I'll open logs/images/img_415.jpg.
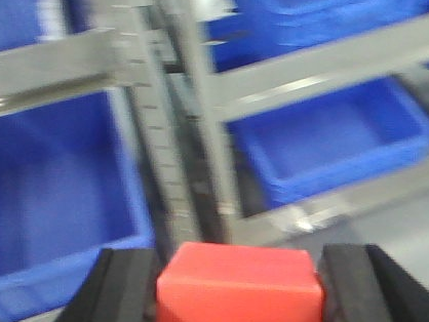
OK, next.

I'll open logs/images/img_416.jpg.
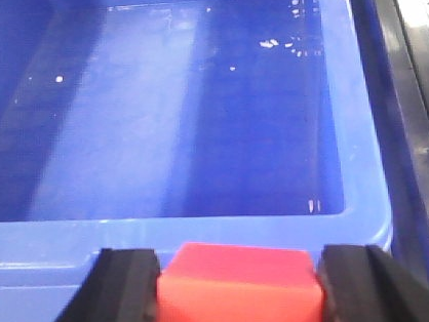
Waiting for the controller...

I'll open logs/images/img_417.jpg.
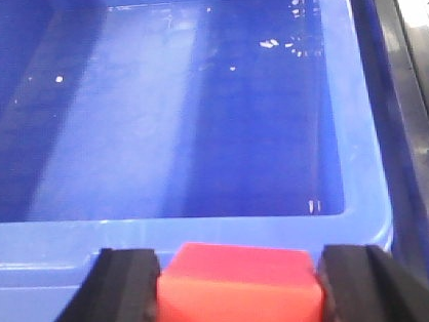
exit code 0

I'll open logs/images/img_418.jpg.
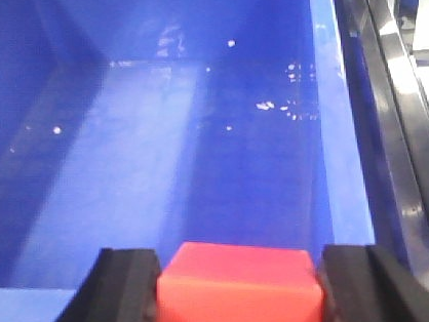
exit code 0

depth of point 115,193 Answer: 488 mm
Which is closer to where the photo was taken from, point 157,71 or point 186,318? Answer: point 186,318
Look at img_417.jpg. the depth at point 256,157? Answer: 444 mm
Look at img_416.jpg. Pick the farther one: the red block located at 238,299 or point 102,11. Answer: point 102,11
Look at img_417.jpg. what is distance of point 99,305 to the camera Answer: 90 mm
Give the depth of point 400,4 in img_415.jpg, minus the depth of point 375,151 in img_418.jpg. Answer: 433 mm
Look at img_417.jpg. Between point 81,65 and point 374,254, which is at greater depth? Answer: point 81,65
